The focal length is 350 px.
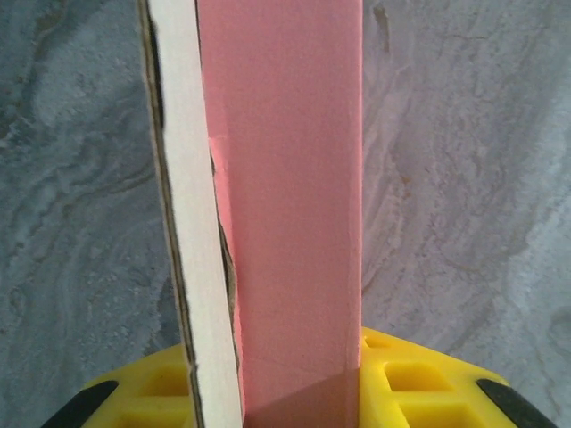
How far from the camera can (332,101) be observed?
2.20 inches

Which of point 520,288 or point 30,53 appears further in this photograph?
point 30,53

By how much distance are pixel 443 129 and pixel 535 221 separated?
6.3cm

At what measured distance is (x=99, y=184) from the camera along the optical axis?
0.742 feet

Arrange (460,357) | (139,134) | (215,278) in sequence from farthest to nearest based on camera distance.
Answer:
(139,134) → (460,357) → (215,278)

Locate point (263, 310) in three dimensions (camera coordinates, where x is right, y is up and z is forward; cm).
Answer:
(-0.5, -1.7, 6.2)

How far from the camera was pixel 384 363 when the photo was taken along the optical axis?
0.227ft

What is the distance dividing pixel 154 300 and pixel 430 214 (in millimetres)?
177

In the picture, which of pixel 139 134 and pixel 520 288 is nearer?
pixel 520 288

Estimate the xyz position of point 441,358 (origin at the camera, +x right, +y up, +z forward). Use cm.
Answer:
(3.1, -2.9, 7.0)

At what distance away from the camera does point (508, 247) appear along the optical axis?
6.85 inches

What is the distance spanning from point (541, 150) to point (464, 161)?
3.4 centimetres

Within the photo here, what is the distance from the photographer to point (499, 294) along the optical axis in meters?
0.178

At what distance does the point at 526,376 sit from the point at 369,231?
0.361ft

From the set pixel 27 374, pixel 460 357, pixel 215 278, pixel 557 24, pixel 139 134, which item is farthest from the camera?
pixel 27 374

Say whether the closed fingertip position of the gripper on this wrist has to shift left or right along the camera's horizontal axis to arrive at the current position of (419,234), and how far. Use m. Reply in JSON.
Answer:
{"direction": "right", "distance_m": 0.067}

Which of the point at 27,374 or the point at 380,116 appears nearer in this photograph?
the point at 380,116

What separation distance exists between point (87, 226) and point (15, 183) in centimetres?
6.5

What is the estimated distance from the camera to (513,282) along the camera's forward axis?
176 millimetres

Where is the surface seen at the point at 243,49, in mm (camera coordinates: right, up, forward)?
(-7, 25, 54)

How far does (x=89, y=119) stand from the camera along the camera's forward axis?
0.222 metres

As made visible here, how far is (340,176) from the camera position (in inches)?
2.28

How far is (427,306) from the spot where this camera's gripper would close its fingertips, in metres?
0.120

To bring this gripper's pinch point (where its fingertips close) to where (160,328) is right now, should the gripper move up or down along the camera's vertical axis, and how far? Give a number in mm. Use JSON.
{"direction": "down", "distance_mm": 40}

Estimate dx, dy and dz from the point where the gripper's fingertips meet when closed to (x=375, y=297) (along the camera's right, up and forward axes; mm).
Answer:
(46, -11, 100)

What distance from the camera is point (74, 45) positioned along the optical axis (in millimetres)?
217

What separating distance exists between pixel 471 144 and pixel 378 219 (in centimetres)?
5.9
